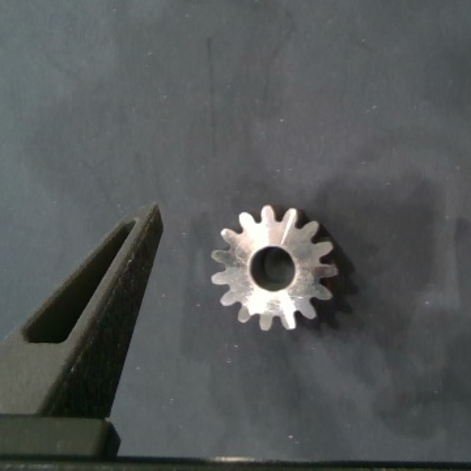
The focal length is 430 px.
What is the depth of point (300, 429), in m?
0.170
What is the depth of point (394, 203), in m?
0.160
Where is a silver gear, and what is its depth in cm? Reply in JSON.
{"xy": [274, 233], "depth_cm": 14.4}
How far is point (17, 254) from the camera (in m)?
0.176
